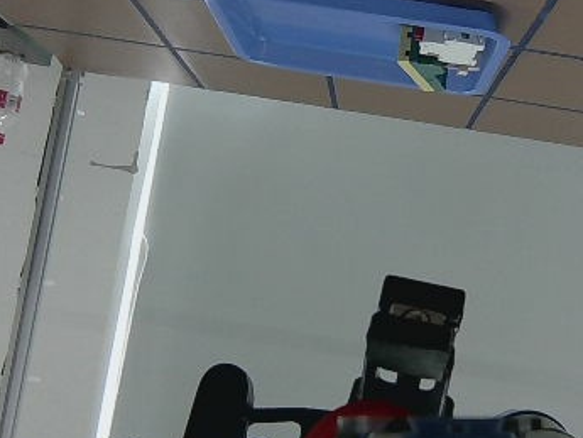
depth of the surface at (107, 153)
Give it in m. Roughly is fine. Leave out the unit.
Answer:
2.6
Tell me the distance between the camera and the surface at (14, 207). Give it in m. Roughly is fine. Leave out the unit.
Answer:
2.6
In three-dimensional space, how far apart are the surface at (14, 207) and the surface at (107, 153)? Give it in m. Roughly is fine. Leave out the unit.
Answer:
0.3
